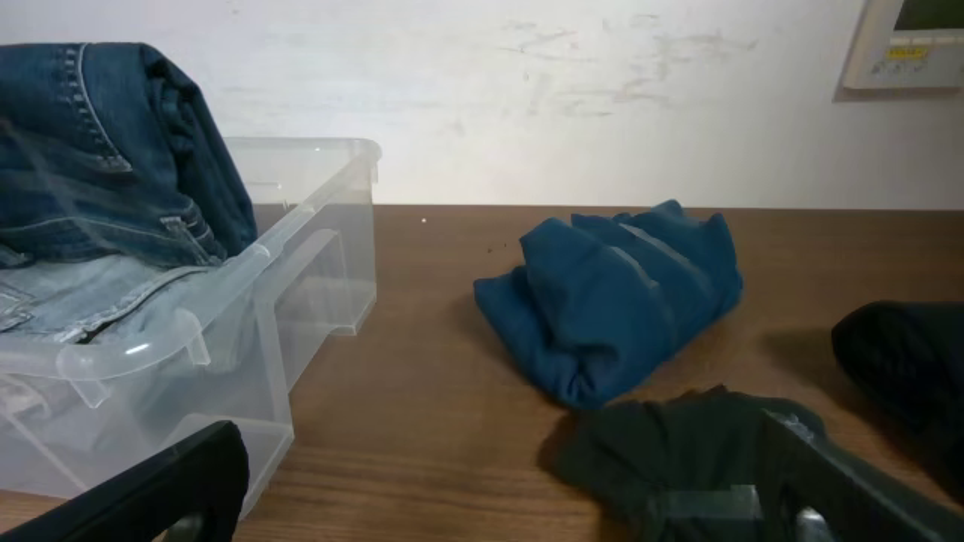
Pushing the black garment @ (648, 449) leftward: does that bring it nearer the image centre?
=> yes
Hit the black garment @ (648, 449) sideways toward the nearest side edge of the frame. Which way is that, left or right?
=> right
